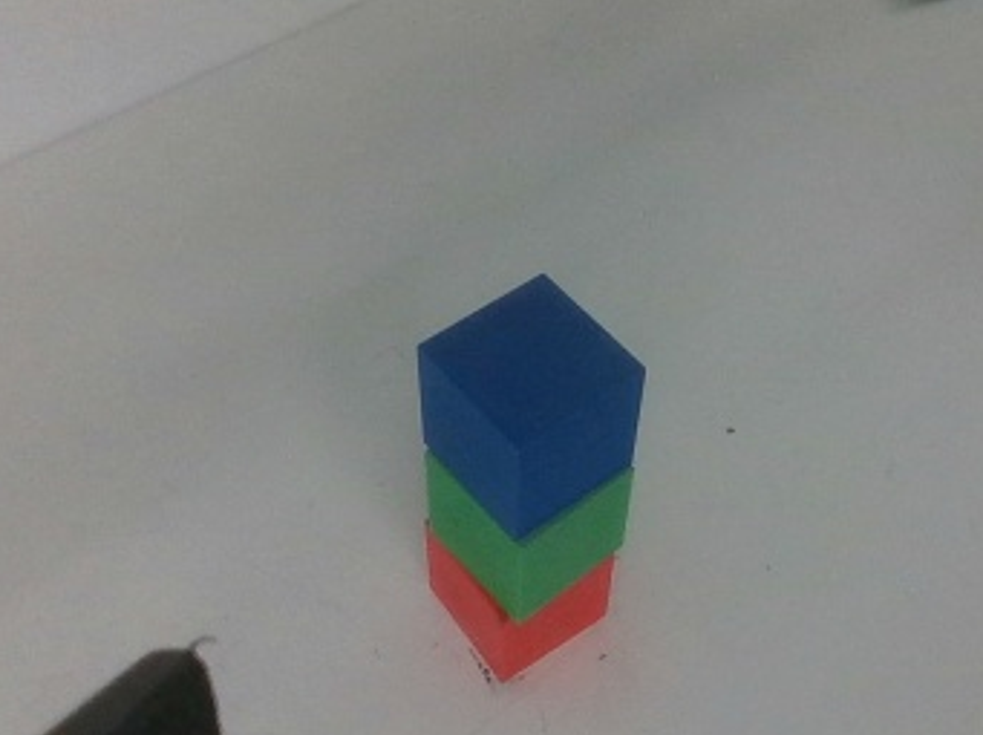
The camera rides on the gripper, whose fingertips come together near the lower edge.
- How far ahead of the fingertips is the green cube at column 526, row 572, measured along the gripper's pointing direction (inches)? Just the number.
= 10.9
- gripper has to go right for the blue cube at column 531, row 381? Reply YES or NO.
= NO.
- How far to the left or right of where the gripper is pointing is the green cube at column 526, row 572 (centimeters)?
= left 2.0
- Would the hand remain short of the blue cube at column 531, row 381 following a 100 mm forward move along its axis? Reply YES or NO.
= YES.
